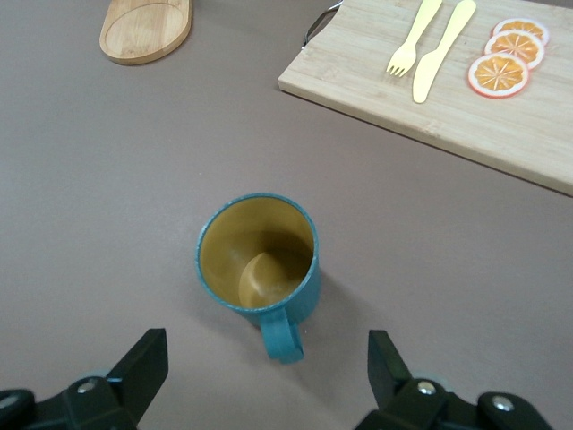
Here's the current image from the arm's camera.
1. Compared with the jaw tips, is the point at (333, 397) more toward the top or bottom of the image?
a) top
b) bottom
b
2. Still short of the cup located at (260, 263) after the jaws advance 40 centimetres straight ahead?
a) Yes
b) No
b
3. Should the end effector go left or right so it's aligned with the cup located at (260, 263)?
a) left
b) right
a
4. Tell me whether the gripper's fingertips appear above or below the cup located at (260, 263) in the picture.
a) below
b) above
a
